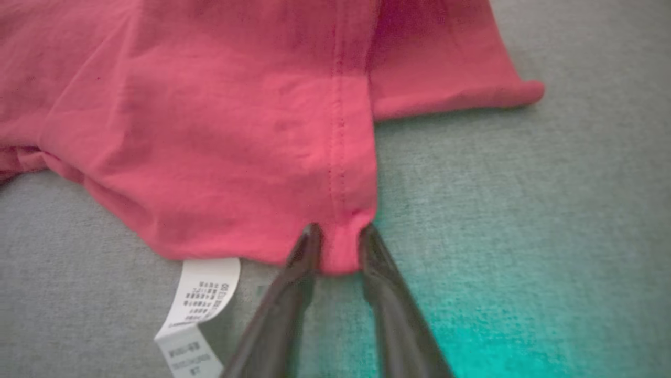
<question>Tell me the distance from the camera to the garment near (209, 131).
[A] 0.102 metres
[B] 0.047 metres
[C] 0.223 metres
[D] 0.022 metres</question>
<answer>A</answer>
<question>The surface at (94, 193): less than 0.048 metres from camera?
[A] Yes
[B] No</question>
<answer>B</answer>
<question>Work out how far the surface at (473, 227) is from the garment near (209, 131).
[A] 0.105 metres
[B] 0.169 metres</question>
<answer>A</answer>
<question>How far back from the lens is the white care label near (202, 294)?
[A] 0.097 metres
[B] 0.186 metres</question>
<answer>A</answer>
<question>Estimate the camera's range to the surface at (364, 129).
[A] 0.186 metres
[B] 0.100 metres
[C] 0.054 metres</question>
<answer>B</answer>
